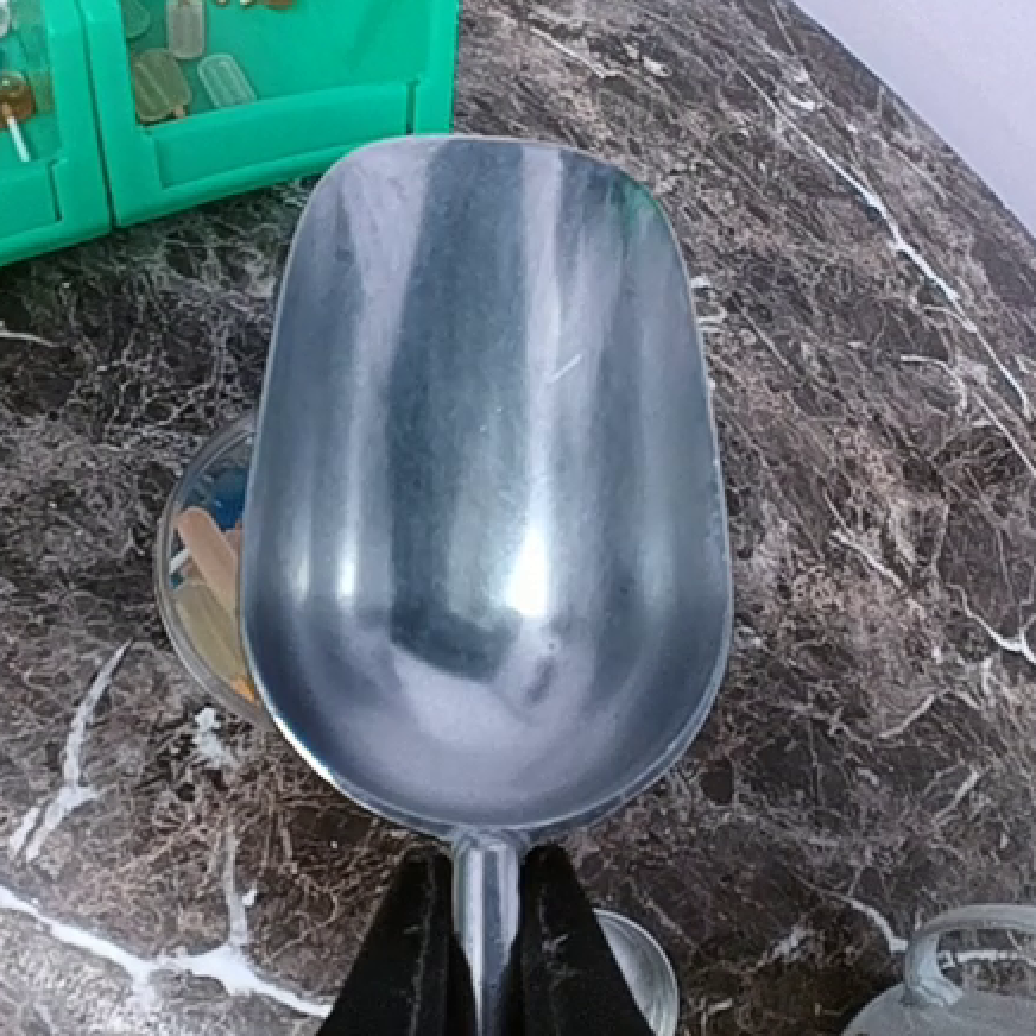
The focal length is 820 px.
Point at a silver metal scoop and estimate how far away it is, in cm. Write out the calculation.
Position in the image: (488, 590)
Edge pixels: (243, 585), (730, 585)
Size in the image = 730 - 243 = 487 px
True size: about 6.1 cm
Distance from the camera = focal length * true size / size in the image = 820 * 6.1 / 487 = 10.3 cm
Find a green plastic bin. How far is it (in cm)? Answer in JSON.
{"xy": [350, 67], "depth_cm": 28.5}
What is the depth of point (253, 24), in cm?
28.5
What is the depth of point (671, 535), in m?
0.10
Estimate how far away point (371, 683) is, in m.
0.09
